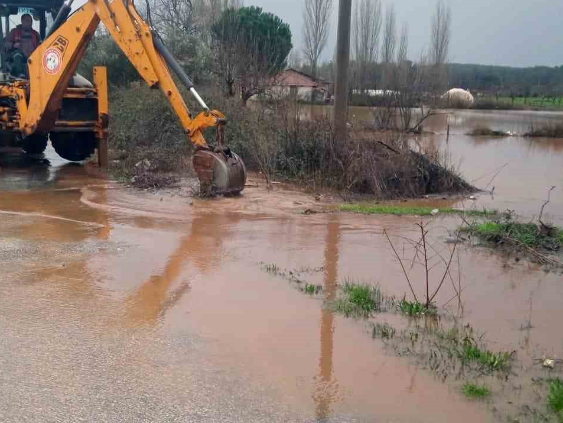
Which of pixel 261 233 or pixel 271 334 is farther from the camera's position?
pixel 261 233

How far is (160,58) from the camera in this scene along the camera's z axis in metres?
11.3

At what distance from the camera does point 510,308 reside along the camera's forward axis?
6.30 meters

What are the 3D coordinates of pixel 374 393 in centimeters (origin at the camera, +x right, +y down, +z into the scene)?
(60, 117, 453)

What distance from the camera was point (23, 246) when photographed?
7.93 metres

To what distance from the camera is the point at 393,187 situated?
497 inches

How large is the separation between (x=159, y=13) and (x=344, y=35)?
26.0 metres

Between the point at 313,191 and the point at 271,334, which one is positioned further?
the point at 313,191

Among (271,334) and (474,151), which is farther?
(474,151)

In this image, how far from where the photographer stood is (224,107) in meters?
16.4

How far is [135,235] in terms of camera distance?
28.9ft

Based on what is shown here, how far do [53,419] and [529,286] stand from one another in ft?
15.8

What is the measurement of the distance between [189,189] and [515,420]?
8637mm

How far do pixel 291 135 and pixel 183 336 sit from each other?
882cm

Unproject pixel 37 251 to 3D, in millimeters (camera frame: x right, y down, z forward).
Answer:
(-2758, 454, 7746)

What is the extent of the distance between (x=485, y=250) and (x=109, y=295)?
4.45 m

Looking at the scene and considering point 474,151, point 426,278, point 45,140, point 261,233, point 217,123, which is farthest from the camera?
point 474,151

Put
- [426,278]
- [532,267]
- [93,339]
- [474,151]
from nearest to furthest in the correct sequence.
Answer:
[93,339] → [426,278] → [532,267] → [474,151]

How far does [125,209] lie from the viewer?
34.6 feet

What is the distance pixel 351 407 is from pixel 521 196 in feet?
34.4

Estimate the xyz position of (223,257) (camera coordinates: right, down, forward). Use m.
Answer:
(-0.66, 0.52, 7.82)

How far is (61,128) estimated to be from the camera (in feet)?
43.3

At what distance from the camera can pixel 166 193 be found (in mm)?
11942
